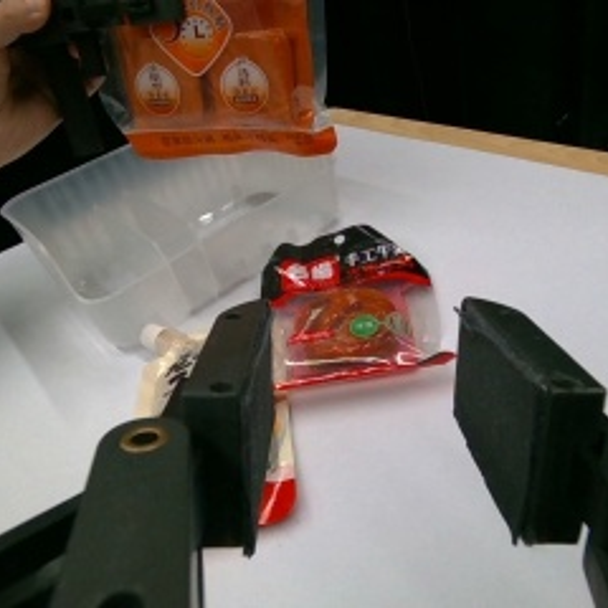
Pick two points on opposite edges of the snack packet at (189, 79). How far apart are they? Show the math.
Actual size ≈ 16.0 cm
Edge pixels: (107, 82), (322, 75)
Size in the image = √((322 - 107)² + (82 - 75)²) = 215 px
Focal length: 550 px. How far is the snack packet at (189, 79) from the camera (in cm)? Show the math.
Depth = focal length · actual size / size in the image = 550 · 16.0 / 215 = 40.9 cm
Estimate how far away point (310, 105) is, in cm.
38.9
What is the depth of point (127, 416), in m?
0.34
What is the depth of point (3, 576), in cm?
6.1
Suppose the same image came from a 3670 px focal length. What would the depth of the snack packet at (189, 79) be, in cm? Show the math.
Depth = focal length · actual size / size in the image = 3670 · 16.0 / 215 = 273.1 cm
